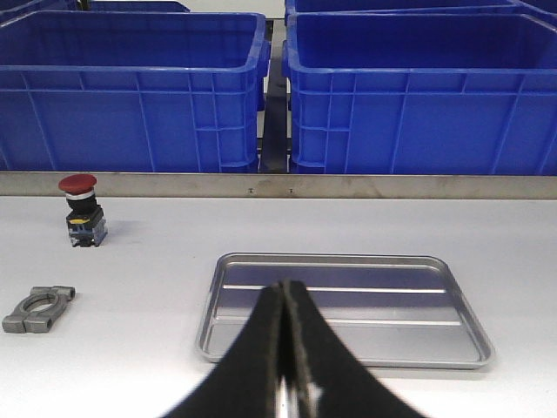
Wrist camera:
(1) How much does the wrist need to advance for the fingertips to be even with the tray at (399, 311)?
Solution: 23.4 cm or so.
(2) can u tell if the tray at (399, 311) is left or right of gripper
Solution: Right.
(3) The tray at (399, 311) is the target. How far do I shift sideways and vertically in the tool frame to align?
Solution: The gripper should go 10.7 cm right and 16.2 cm down.
